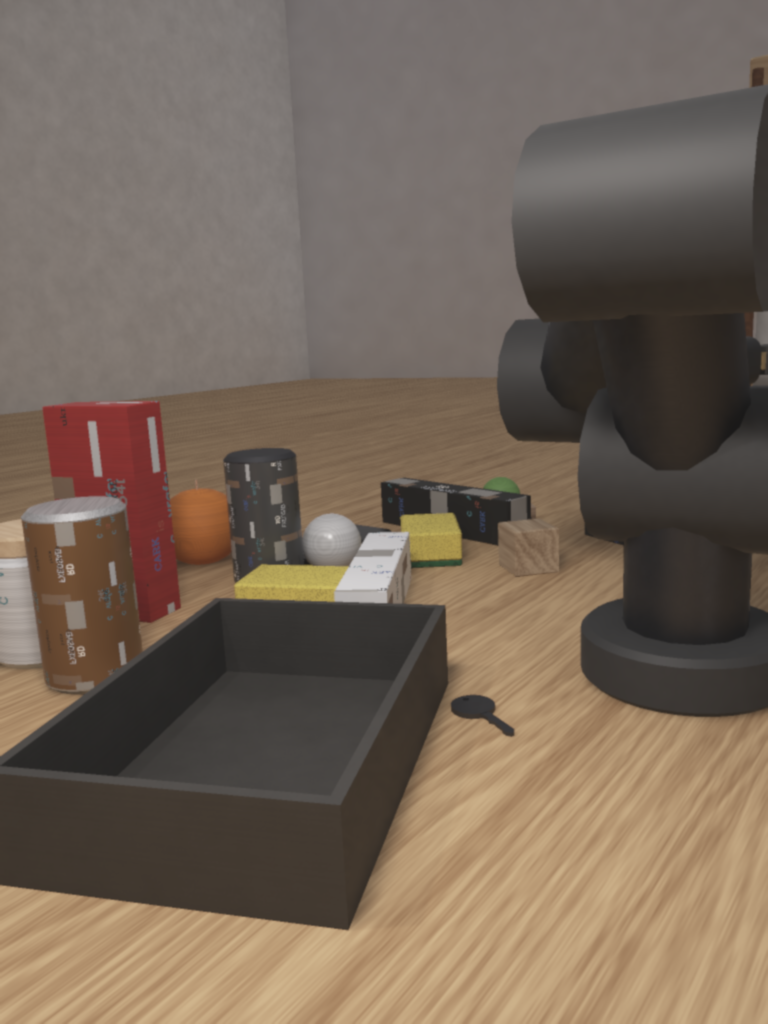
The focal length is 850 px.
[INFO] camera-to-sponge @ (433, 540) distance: 81 cm
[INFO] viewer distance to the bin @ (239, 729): 49 cm
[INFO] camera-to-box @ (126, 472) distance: 67 cm
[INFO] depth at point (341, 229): 394 cm
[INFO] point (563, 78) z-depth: 320 cm
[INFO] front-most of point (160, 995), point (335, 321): point (160, 995)
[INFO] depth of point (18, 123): 289 cm
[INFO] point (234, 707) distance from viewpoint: 52 cm
